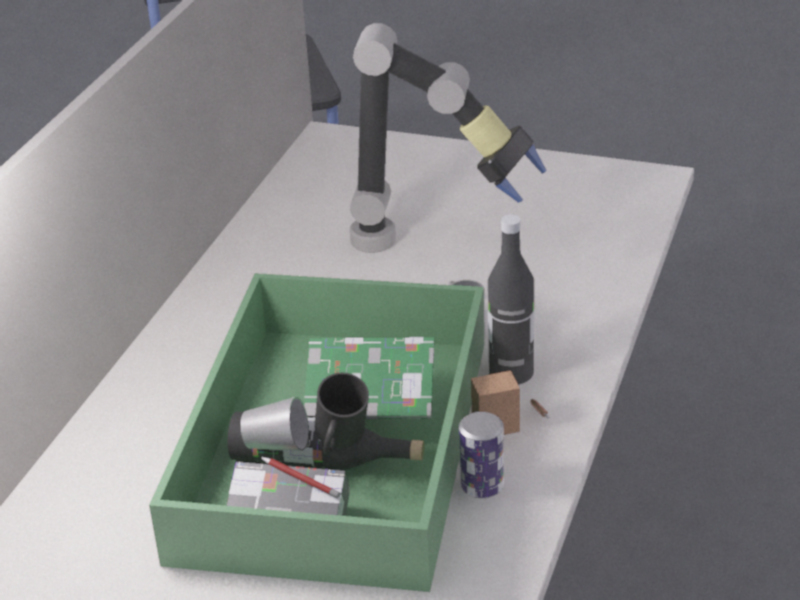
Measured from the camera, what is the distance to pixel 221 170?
9.703 feet

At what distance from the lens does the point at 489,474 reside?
229.8 centimetres

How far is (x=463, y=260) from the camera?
287.9cm

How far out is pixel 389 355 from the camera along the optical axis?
2.44 metres

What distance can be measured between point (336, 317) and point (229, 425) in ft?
1.18

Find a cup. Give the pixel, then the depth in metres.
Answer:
(276, 426), 2.292 metres

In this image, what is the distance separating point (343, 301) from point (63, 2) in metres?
3.33

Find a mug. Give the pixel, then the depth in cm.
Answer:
[341,410], 237.0 cm

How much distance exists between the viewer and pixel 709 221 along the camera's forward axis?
163.04 inches

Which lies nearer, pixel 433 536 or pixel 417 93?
pixel 433 536

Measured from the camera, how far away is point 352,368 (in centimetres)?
243.7

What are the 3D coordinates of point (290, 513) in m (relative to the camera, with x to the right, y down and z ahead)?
(-0.153, 0.299, 2.143)

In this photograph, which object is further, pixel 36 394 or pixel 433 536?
pixel 36 394

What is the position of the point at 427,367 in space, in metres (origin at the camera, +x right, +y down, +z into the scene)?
(0.044, 0.107, 2.424)

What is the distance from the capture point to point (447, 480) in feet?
7.49

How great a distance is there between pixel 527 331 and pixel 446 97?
1.598 ft

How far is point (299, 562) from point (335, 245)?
0.90m

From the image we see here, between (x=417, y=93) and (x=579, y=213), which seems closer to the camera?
(x=579, y=213)

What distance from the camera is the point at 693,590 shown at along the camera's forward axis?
3.02 meters
